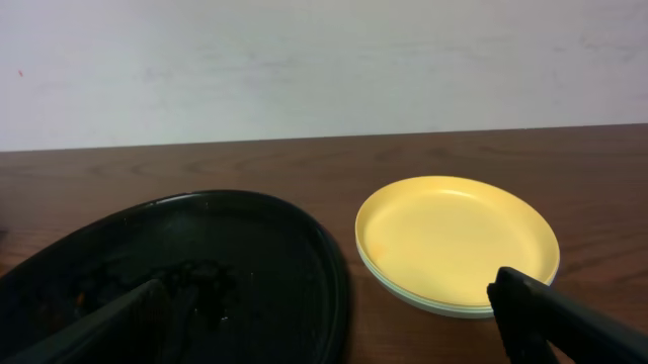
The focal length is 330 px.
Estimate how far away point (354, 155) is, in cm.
54.6
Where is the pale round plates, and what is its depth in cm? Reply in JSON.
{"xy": [457, 238], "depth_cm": 34.3}
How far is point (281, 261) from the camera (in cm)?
34.7
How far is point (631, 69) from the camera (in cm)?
51.0
